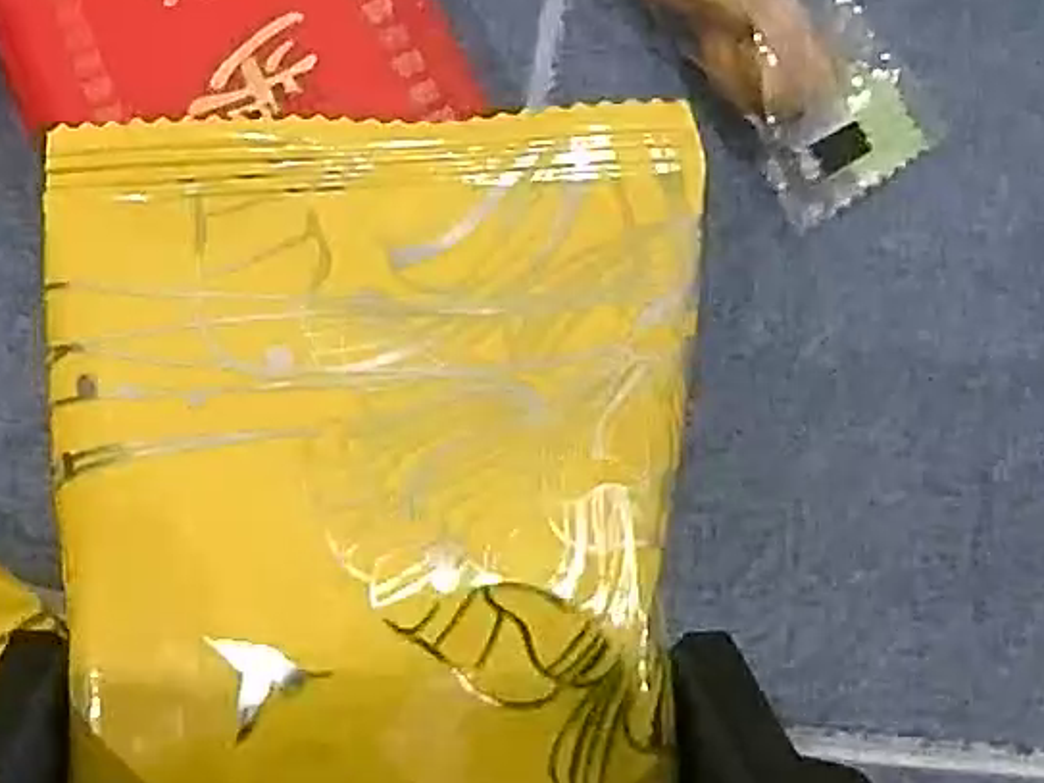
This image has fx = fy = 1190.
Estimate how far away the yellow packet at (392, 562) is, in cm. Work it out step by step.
Physical size ≈ 5.7 cm
Opposite edges: (67, 571), (659, 555)
Apparent size = sqrt((659 - 67)^2 + (571 - 555)^2) = 592 px
Depth = focal length * physical size / apparent size = 1190 * 5.7 / 592 = 11.5 cm
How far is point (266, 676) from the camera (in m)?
0.107
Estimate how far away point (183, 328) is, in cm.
12.1
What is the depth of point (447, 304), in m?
0.121
